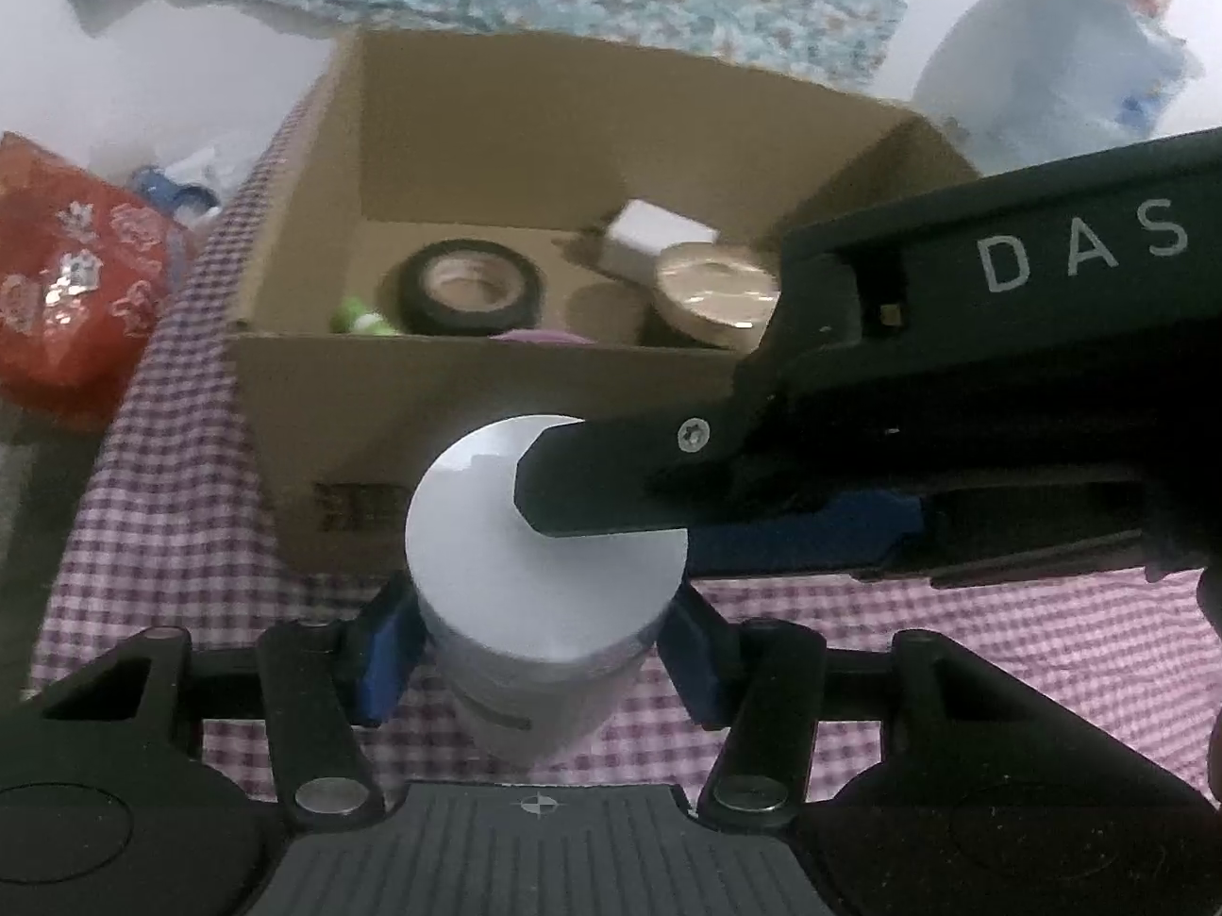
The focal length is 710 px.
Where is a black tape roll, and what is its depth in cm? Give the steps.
Location: (463, 286)
Opposite edges: (397, 287), (542, 287)
Apparent size = 542 - 397 = 145 px
Real size ≈ 6.4 cm
Depth = focal length · real size / apparent size = 710 · 6.4 / 145 = 31.3 cm
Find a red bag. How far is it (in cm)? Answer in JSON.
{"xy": [70, 273], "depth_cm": 56.8}
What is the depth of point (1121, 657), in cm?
24.2
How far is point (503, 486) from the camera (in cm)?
11.7
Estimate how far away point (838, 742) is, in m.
0.207
